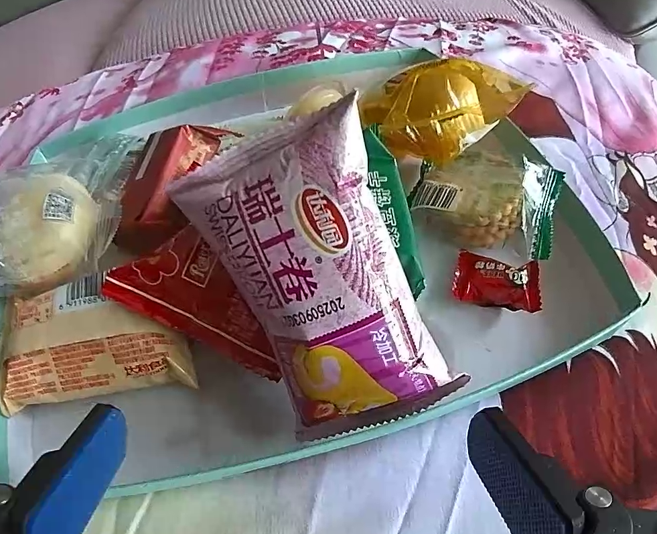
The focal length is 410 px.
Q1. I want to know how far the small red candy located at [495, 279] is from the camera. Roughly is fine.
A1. 170 millimeters

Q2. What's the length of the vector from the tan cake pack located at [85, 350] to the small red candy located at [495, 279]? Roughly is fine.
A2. 175 millimeters

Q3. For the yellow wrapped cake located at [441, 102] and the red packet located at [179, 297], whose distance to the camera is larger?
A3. the yellow wrapped cake

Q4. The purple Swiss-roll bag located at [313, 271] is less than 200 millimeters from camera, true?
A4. yep

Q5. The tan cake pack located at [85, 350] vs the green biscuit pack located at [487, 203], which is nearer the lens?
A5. the tan cake pack

